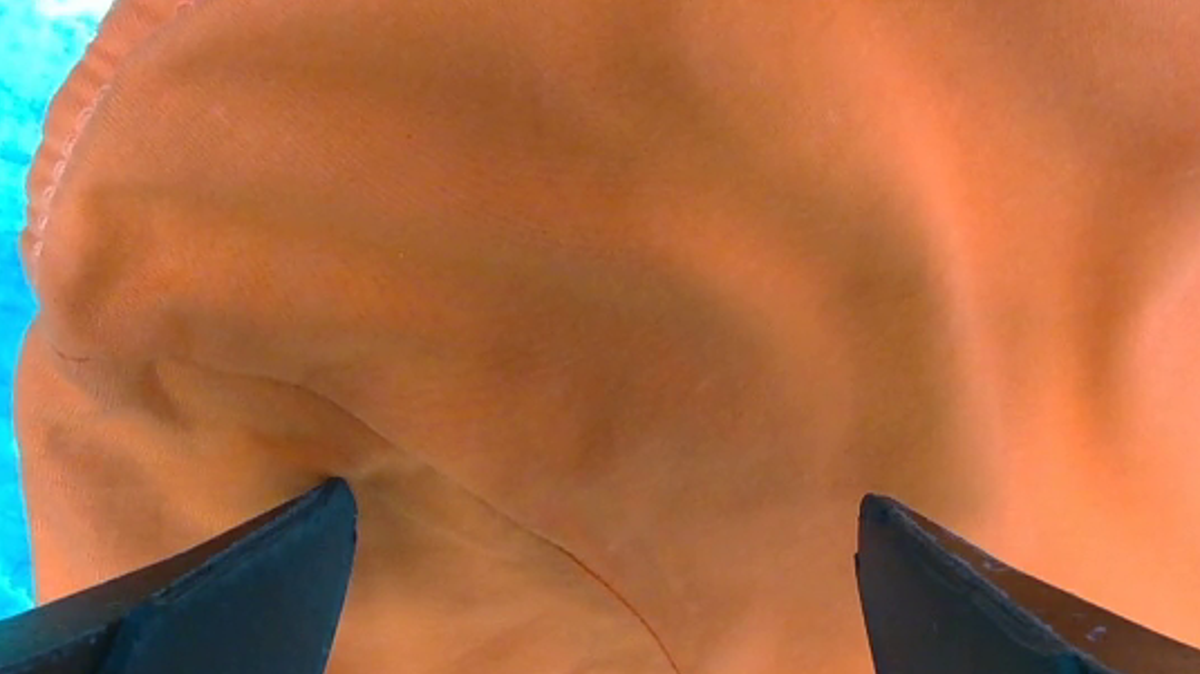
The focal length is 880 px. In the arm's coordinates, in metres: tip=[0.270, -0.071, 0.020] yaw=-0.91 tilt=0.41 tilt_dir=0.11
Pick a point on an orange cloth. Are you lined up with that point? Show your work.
Orange cloth: pixel (627, 216)
Going straight down, the gripper lands at: (589, 468)
Offset right in the picture: about 0.007 m
Offset up in the picture: about 0.048 m
Picture right, in the arm's axes = (cos(yaw), sin(yaw)) = (cos(-0.91), sin(-0.91)) = (0.614, -0.790)
Picture up, in the arm's axes = (-sin(yaw), cos(yaw)) = (0.790, 0.614)
Move = offset right * picture right + offset up * picture up = 0.007 * (0.614, -0.790) + 0.048 * (0.790, 0.614) = (0.042, 0.024) m
New position = tip + move = (0.270, -0.071) + (0.042, 0.024) = (0.312, -0.047) m
Length of the move = sqrt(0.042^2 + 0.024^2) = 0.048 m
Lined up (within 0.02 m)? 0.048 >= 0.02, so no
